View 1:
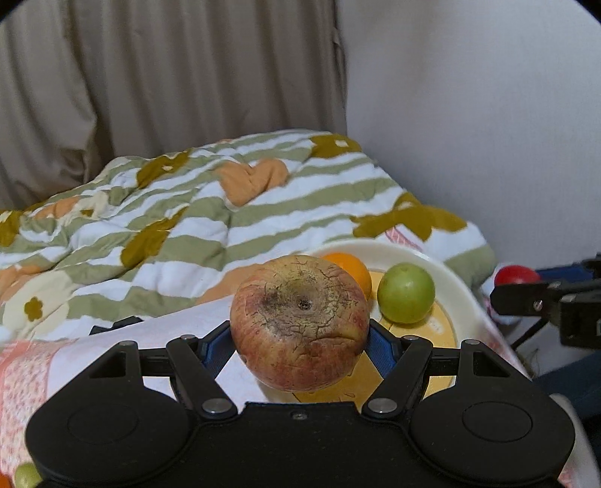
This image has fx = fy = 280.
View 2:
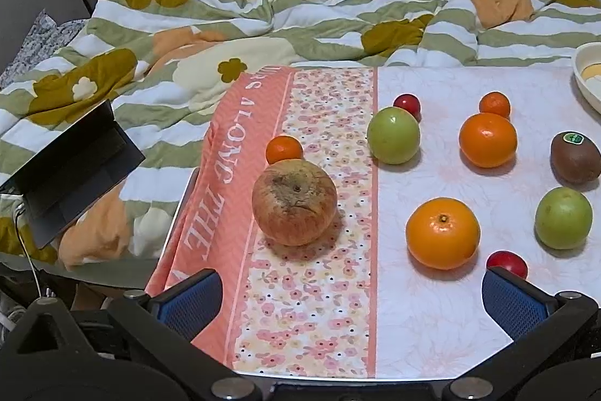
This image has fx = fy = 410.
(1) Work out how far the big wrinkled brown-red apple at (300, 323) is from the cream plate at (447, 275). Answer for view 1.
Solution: About 0.193 m.
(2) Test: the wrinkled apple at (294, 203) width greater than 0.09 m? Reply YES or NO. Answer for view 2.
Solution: NO
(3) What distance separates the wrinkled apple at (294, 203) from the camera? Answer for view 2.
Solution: It's 0.310 m away.
